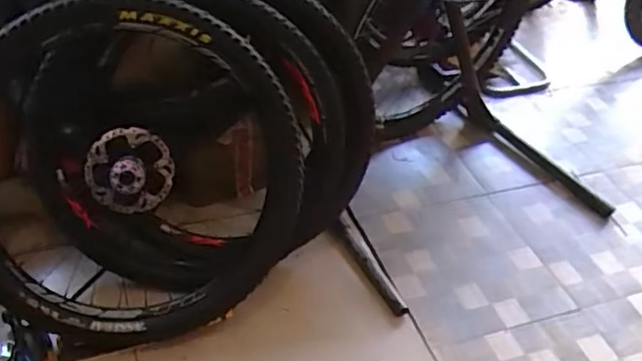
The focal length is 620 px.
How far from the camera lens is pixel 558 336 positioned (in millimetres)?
1417

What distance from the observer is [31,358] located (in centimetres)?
121.2

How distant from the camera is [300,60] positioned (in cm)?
125.7

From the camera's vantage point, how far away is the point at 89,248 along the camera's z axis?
1.34 m

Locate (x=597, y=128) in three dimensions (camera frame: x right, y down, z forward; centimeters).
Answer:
(89.9, -17.2, 206.9)

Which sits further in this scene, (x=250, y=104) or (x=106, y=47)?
(x=250, y=104)

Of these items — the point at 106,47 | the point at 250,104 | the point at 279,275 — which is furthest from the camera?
the point at 279,275

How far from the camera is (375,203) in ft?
5.51

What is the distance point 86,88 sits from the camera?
1284 mm

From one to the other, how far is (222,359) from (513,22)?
1275mm

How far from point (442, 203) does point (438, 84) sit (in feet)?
1.51

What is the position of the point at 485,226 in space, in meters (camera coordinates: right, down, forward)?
(0.432, 0.119, 1.661)

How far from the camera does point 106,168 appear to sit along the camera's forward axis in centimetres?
118.9

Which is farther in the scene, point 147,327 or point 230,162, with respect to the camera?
point 230,162

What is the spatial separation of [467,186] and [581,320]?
0.47 m

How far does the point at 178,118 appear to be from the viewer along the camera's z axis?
1.37 metres

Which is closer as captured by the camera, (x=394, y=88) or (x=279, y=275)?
(x=279, y=275)

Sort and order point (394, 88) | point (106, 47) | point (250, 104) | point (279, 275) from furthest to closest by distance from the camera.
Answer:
point (394, 88) → point (279, 275) → point (250, 104) → point (106, 47)

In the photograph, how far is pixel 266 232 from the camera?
4.272ft

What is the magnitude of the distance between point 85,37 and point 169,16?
16.7 cm

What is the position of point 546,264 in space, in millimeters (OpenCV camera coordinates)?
(557, 207, 1576)

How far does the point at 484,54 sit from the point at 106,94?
1143 millimetres

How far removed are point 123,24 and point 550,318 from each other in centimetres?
112.3
